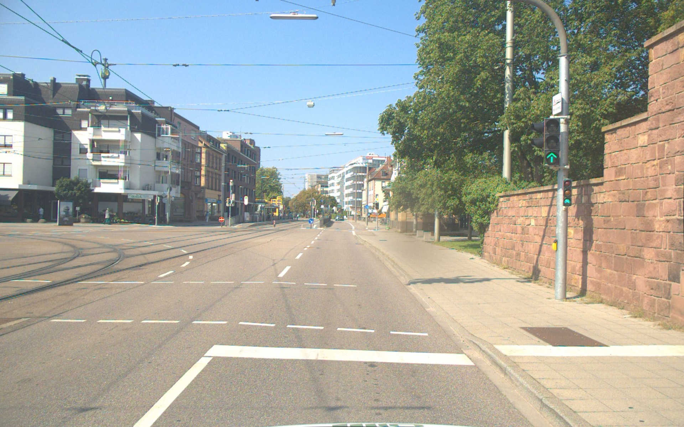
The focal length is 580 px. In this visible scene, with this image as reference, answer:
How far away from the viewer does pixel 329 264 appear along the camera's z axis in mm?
17866

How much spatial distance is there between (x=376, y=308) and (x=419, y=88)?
1316 cm

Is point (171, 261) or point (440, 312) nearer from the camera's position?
point (440, 312)

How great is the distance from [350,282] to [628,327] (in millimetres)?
6714

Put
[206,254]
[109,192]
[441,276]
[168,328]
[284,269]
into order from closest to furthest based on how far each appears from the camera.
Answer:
[168,328]
[441,276]
[284,269]
[206,254]
[109,192]

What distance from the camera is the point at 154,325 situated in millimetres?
7732

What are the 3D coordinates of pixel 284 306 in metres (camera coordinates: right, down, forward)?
(-1.05, 1.53, 9.52)

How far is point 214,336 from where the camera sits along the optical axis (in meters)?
7.09

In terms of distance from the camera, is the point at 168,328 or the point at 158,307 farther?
the point at 158,307

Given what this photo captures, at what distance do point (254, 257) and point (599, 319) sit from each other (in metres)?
13.9

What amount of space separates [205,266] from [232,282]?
177 inches

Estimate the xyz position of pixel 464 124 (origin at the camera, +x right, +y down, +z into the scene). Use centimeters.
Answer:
(450, -314, 2218)

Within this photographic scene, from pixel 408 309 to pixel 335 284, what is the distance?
324cm

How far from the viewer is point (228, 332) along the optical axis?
7.23 meters

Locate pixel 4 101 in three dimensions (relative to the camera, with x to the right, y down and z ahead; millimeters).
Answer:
(-35962, -10871, 60268)

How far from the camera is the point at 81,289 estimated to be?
1145cm

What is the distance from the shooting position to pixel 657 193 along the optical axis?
27.5 ft

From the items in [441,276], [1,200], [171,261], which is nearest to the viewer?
[441,276]

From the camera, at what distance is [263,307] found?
29.8 ft

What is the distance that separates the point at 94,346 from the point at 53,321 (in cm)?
204

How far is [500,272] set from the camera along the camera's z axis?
1503cm

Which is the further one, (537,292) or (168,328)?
(537,292)

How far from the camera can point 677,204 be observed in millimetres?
7906
